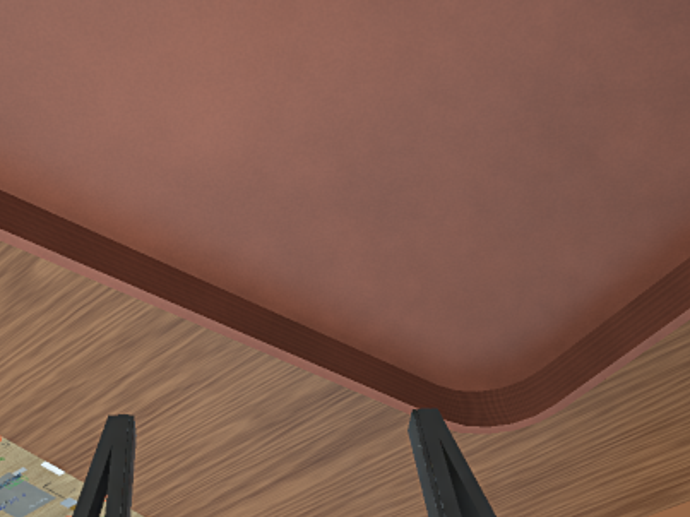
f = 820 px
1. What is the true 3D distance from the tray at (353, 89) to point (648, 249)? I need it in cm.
9.9 cm
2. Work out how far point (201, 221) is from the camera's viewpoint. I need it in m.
0.218 m
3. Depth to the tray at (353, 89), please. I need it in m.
0.197 m
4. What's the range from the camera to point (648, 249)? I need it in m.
0.242 m
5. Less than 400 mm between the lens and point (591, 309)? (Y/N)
Y
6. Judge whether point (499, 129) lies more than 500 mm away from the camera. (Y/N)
N
